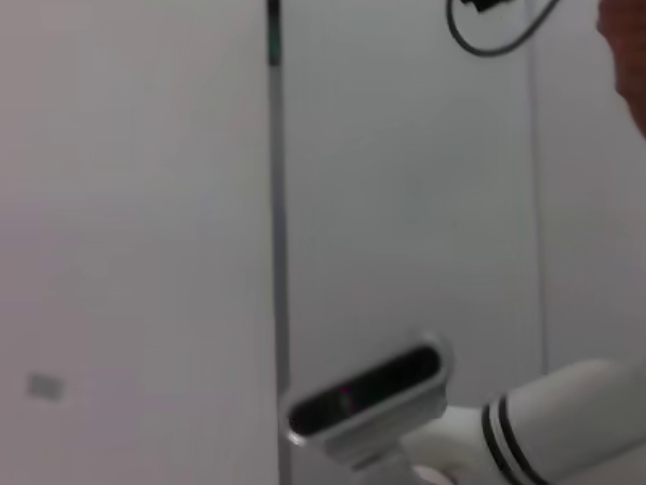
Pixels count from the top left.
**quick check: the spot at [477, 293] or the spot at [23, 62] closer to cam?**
spot at [23, 62]

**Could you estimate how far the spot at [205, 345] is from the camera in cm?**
88.7

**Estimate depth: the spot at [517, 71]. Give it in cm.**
113.6

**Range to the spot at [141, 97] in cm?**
88.0

